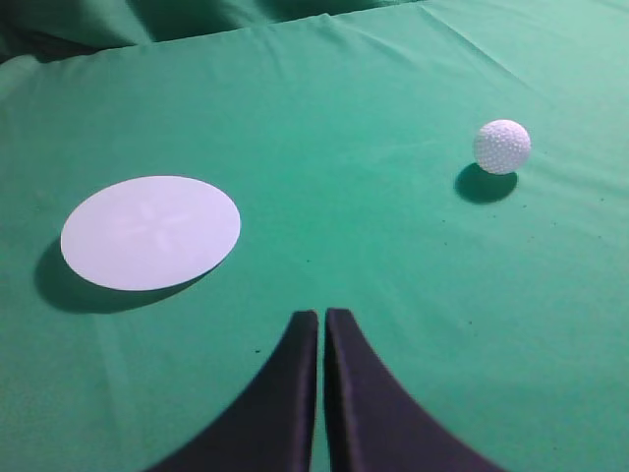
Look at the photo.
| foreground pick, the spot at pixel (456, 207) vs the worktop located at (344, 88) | the spot at pixel (456, 207) |
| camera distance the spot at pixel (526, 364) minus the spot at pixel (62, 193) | -144 millimeters |
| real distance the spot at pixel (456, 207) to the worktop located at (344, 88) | 216 millimeters |
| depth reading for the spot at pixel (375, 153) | 405 millimeters |
